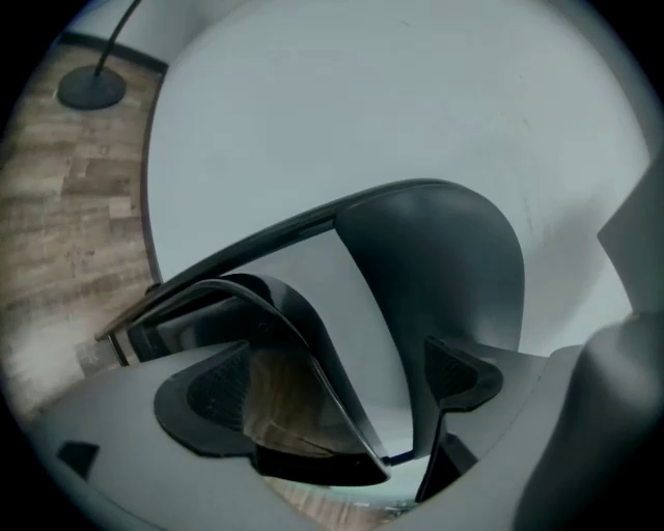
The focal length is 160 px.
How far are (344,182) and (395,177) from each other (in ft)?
0.198

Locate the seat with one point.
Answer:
(281, 343)

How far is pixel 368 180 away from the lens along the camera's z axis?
170 mm

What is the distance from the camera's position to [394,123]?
0.153 m

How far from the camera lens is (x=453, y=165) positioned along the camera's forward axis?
146 millimetres

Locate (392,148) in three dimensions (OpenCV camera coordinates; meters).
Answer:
(0.071, -0.141, 0.161)

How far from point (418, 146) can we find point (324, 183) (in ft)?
0.416

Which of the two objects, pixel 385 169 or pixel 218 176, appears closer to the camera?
pixel 385 169

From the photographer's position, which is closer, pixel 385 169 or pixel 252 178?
pixel 385 169

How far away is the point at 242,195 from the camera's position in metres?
0.197

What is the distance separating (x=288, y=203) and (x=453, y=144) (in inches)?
8.85

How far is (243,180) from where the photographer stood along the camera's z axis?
0.196 meters

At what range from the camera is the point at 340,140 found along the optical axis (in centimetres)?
17.2

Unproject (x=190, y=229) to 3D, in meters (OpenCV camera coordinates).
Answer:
(-0.252, -0.059, 0.214)

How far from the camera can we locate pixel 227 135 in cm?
20.1

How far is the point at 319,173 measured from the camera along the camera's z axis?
0.180m
